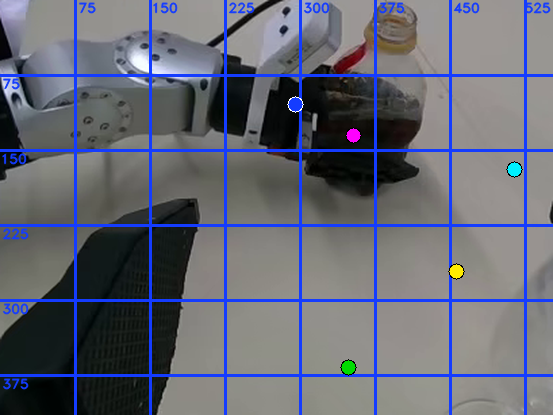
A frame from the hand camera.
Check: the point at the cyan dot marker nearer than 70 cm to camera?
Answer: Yes.
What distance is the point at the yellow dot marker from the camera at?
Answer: 35.8 cm, roughly.
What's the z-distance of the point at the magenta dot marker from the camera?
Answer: That's 36.0 cm.
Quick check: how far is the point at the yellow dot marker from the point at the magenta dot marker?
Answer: About 11.5 cm apart.
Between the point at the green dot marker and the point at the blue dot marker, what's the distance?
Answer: It comes to 16.3 cm.
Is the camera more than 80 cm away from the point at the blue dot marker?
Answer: No.
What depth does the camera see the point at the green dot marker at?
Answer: Around 31.9 cm.
